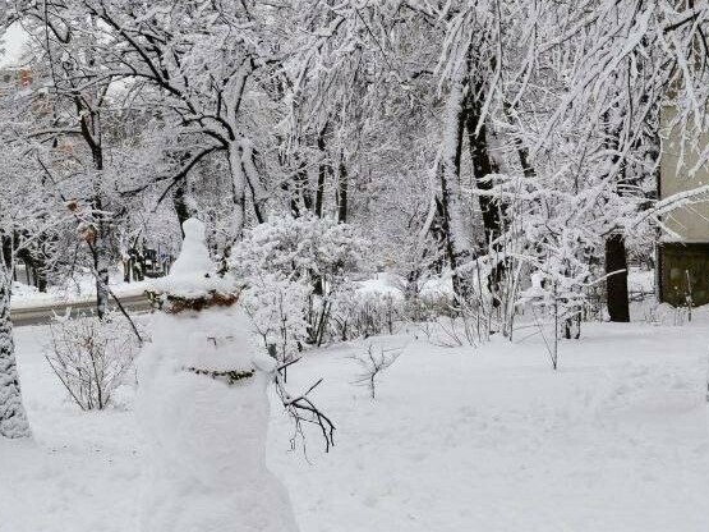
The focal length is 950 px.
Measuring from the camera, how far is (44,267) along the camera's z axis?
18.8 metres

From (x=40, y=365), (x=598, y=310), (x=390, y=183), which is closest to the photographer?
(x=40, y=365)

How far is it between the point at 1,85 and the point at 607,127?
11733 millimetres

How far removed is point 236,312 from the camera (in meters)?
3.09

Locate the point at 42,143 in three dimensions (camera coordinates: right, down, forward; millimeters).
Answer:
(-5763, -2259, 17024)

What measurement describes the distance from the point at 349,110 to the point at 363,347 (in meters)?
3.40

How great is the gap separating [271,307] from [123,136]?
28.1 ft

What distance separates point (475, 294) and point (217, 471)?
948 centimetres

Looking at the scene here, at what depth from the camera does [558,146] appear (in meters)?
10.3

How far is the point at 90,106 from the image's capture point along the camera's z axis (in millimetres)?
15483

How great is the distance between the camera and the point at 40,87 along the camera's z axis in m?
15.5

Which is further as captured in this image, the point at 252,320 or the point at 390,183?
the point at 390,183

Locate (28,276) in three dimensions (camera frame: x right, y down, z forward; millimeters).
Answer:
(-13343, 444, 37660)

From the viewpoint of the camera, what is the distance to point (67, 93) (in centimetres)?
1372

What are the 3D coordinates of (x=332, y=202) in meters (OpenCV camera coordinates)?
(-0.55, -1.51, 22.71)

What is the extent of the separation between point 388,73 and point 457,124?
3842 mm

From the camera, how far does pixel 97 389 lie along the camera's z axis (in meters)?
8.46

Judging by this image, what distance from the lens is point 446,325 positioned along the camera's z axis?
13.7 m

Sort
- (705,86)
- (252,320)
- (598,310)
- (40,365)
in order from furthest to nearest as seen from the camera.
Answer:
(598,310), (40,365), (252,320), (705,86)

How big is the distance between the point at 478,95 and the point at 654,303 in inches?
356

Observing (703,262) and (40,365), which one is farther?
(703,262)

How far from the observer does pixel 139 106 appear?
53.1ft
